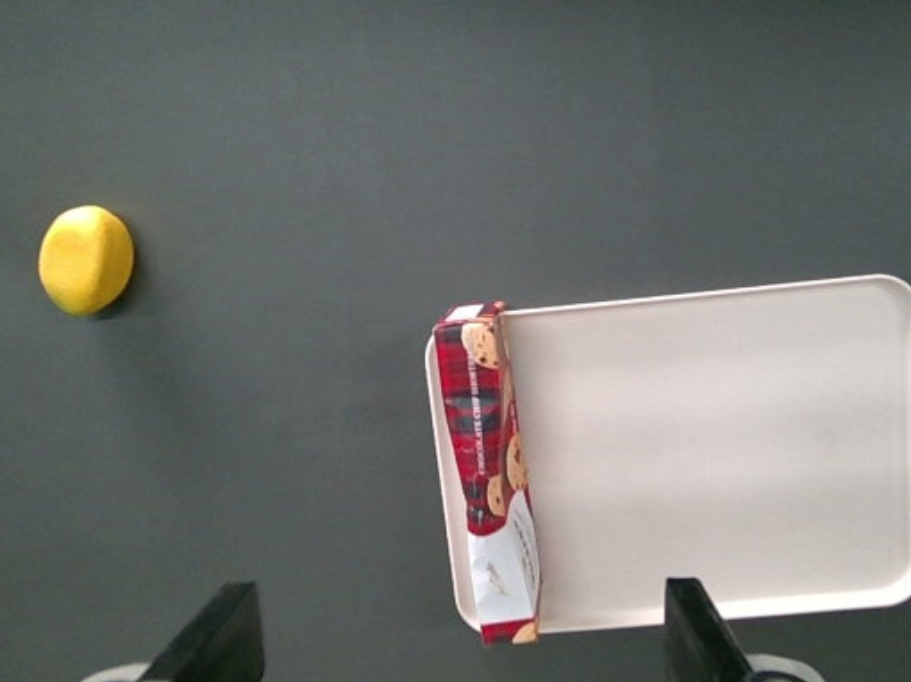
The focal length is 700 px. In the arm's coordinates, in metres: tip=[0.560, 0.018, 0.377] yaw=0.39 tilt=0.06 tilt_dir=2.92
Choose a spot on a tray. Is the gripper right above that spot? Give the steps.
Tray: at (717, 441)
Going straight down, the gripper lands at: (510, 373)
Error right in the picture ≈ 0.156 m
Error up in the picture ≈ -0.060 m
Picture right, in the arm's axes = (cos(yaw), sin(yaw)) = (cos(0.39), sin(0.39)) = (0.925, 0.380)
Picture up, in the arm's axes = (-sin(yaw), cos(yaw)) = (-0.380, 0.925)
Move = error right × picture right + error up × picture up = 0.156 × (0.925, 0.380) + (-0.060) × (-0.380, 0.925) = (0.167, 0.004) m
Target = tip + move = (0.560, 0.018) + (0.167, 0.004) = (0.727, 0.022) m
Distance to move = √(0.167² + 0.004²) = 0.167 m
Lined up (within 0.02 m)? 0.167 ≥ 0.02, so no
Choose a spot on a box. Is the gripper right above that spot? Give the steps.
Box: at (497, 466)
Going straight down, the gripper lands at: (510, 373)
Error right in the picture ≈ -0.008 m
Error up in the picture ≈ -0.055 m
Picture right, in the arm's axes = (cos(yaw), sin(yaw)) = (cos(0.39), sin(0.39)) = (0.925, 0.380)
Picture up, in the arm's axes = (-sin(yaw), cos(yaw)) = (-0.380, 0.925)
Move = error right × picture right + error up × picture up = -0.008 × (0.925, 0.380) + (-0.055) × (-0.380, 0.925) = (0.014, -0.054) m
Target = tip + move = (0.560, 0.018) + (0.014, -0.054) = (0.574, -0.036) m
Distance to move = √(0.014² + (-0.054)²) = 0.056 m
Lined up (within 0.02 m)? 0.056 ≥ 0.02, so no
